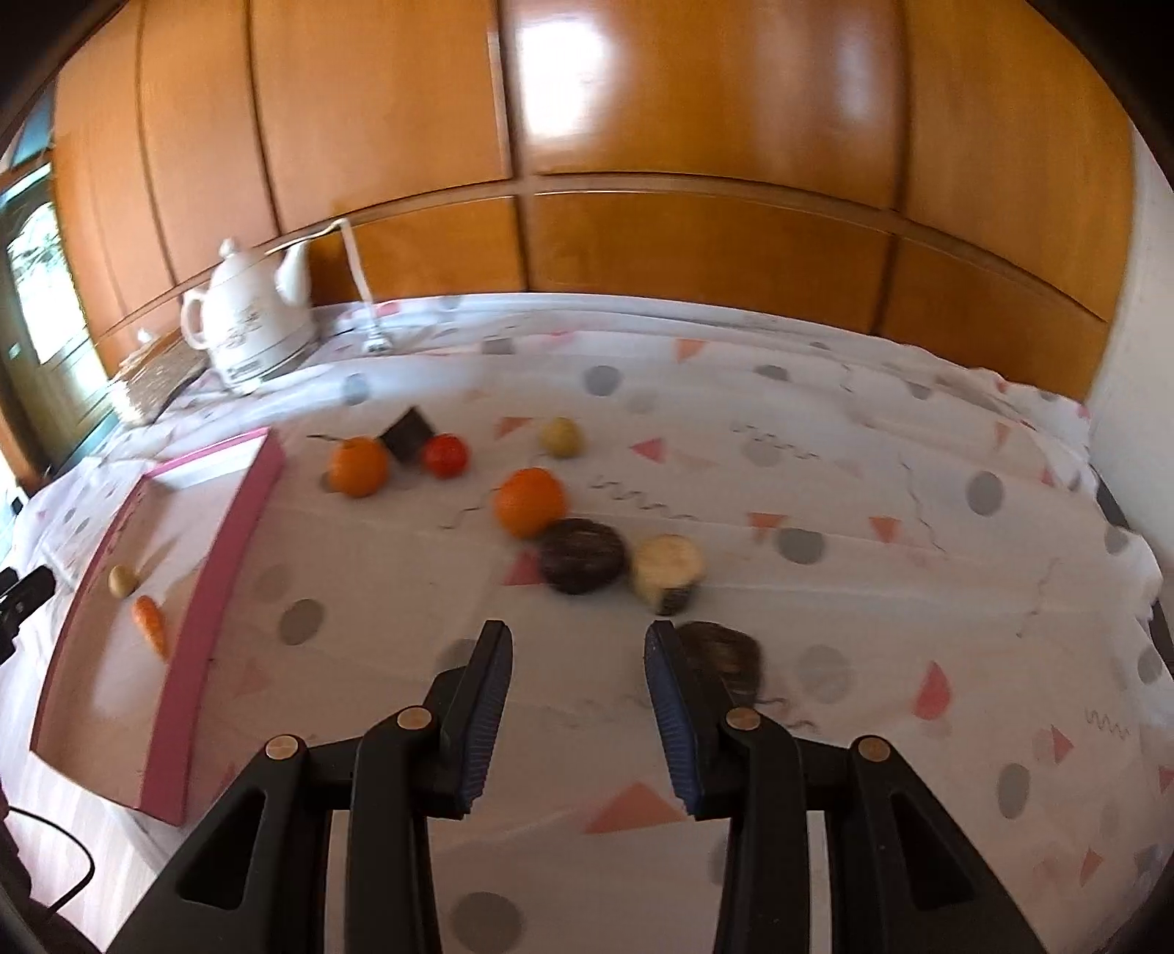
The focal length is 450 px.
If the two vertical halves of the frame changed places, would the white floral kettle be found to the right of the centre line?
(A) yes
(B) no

A

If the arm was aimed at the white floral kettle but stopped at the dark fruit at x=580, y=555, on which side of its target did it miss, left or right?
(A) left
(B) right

B

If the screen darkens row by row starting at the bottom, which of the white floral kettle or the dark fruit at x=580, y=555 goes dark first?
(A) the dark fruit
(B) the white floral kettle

A

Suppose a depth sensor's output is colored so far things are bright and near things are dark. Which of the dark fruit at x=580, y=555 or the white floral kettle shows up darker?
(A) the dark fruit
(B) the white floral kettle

A

